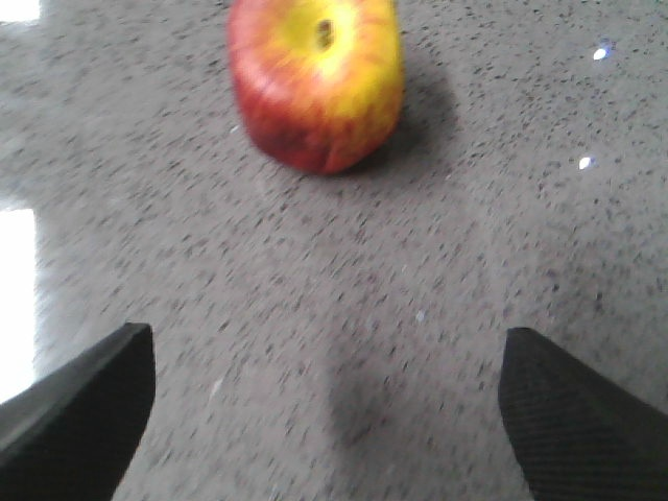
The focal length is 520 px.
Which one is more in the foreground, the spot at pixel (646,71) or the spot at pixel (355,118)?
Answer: The spot at pixel (355,118).
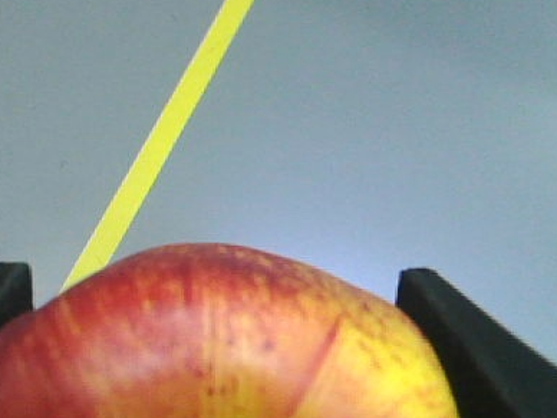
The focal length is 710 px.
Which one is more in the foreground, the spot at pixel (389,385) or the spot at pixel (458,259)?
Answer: The spot at pixel (389,385).
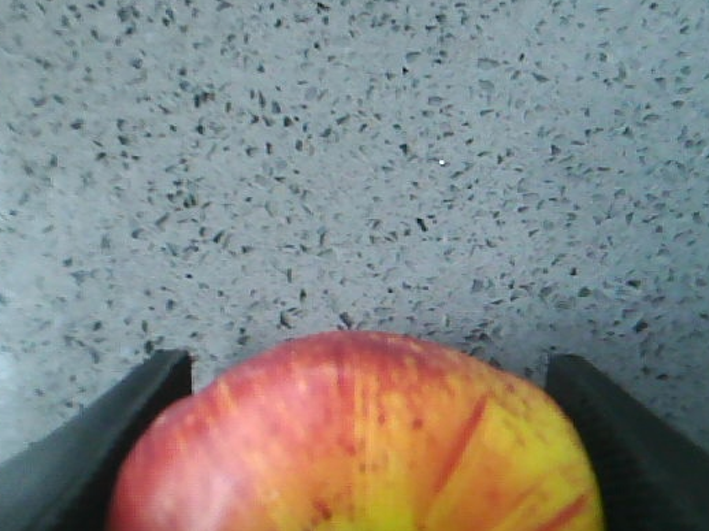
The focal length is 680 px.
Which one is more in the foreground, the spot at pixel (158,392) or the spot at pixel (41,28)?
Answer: The spot at pixel (158,392).
